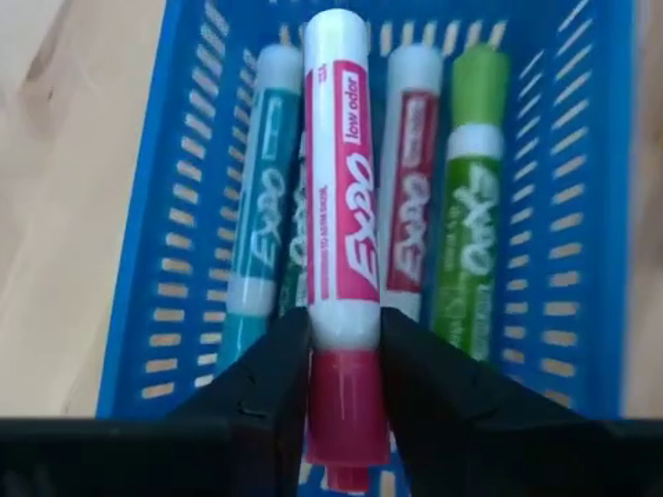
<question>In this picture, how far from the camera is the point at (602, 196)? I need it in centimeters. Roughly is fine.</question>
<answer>10 centimeters</answer>
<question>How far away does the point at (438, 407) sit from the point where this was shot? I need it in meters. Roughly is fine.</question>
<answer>0.07 meters</answer>
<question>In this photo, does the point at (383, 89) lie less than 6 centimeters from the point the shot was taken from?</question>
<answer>No</answer>
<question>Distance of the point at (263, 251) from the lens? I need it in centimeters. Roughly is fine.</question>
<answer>14 centimeters</answer>
